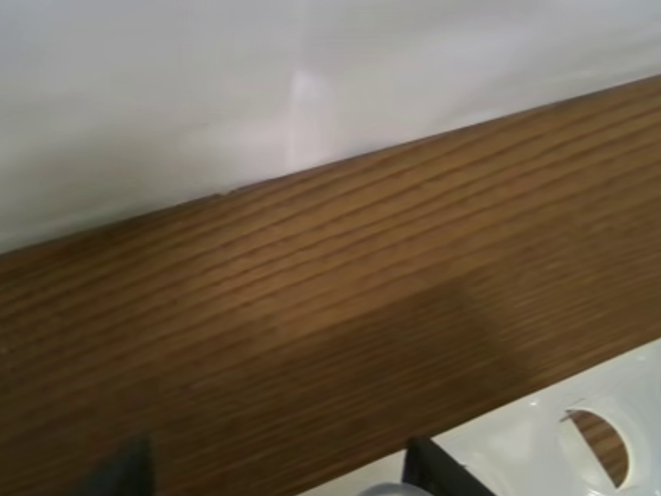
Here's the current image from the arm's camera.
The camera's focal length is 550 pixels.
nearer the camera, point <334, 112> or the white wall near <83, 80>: the white wall near <83, 80>
